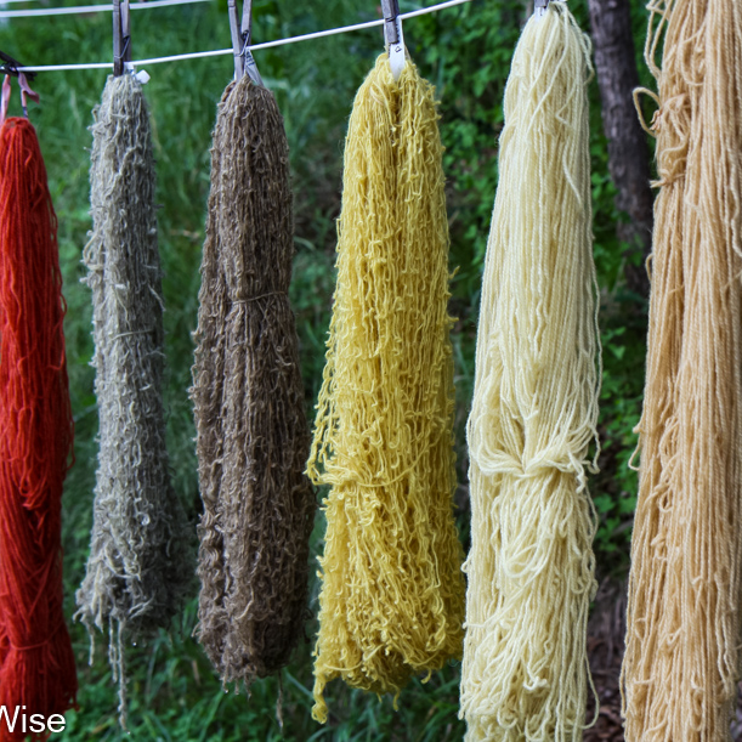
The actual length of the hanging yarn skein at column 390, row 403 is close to 0.59 m.
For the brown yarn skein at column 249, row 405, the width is 0.10 m.
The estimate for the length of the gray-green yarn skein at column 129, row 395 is 0.66 m.
